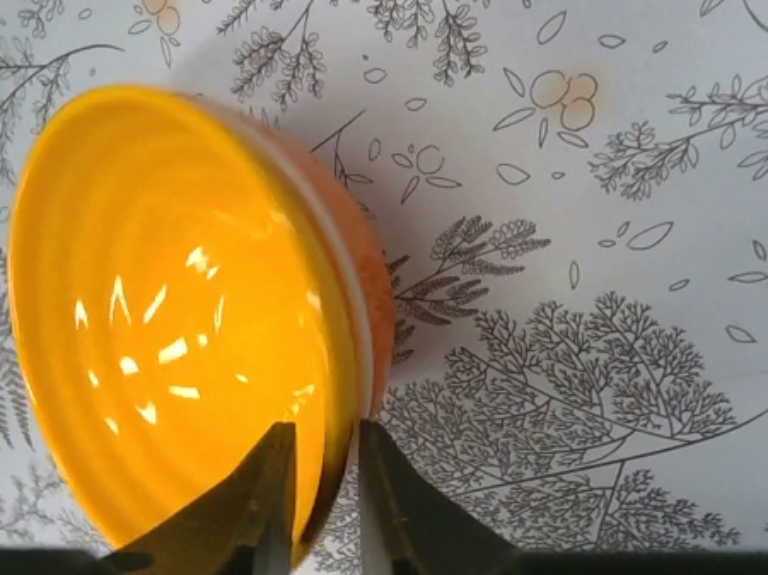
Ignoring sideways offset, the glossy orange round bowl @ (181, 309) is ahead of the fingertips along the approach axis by 5.8 cm.
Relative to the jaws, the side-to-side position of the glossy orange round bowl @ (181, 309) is 4.5 cm left.
